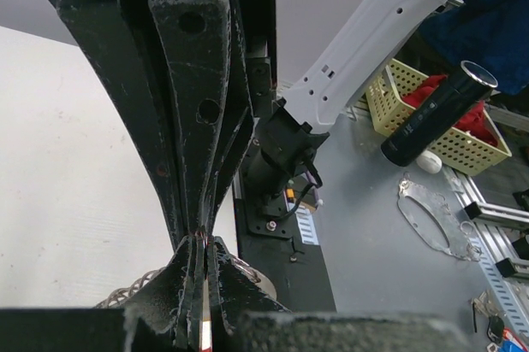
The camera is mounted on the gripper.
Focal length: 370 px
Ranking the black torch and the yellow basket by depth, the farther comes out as the yellow basket.
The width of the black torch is 0.065 m.
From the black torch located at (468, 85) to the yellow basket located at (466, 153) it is 0.234 m.
